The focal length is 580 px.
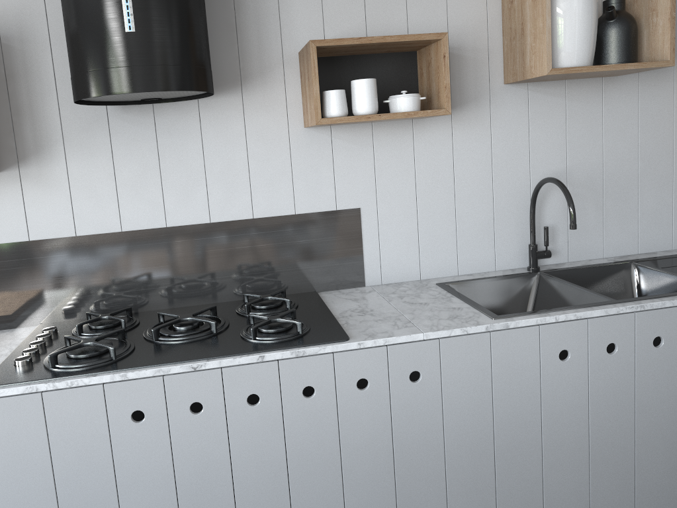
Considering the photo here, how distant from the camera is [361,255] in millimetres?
2187

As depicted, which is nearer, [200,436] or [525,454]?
[200,436]

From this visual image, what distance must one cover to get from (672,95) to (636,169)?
1.05 ft

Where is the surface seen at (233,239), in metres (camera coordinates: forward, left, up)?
(2.08, 0.37, 0.05)

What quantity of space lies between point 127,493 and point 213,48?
140cm

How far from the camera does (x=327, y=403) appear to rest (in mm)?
1647

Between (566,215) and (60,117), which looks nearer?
(60,117)

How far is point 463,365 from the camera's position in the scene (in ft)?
5.62

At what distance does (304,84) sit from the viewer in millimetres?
1962

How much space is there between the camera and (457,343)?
1698 mm

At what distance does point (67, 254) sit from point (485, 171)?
1540 mm

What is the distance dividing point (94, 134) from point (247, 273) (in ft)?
2.34

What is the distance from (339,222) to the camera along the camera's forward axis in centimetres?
215

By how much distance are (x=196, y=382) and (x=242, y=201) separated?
73cm

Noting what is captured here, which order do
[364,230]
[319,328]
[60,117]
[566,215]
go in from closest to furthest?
1. [319,328]
2. [60,117]
3. [364,230]
4. [566,215]

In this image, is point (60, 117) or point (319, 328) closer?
point (319, 328)

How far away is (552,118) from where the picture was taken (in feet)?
7.38

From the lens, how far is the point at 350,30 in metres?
2.03

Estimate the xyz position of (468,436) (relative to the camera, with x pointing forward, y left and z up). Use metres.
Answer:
(1.76, -0.38, -0.53)

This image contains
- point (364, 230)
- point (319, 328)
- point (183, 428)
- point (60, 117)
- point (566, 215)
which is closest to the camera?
point (183, 428)

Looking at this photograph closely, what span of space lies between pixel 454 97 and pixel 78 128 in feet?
4.38

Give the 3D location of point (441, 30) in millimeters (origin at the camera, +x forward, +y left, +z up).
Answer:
(2100, -371, 809)

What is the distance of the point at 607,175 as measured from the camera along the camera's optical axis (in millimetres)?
2341
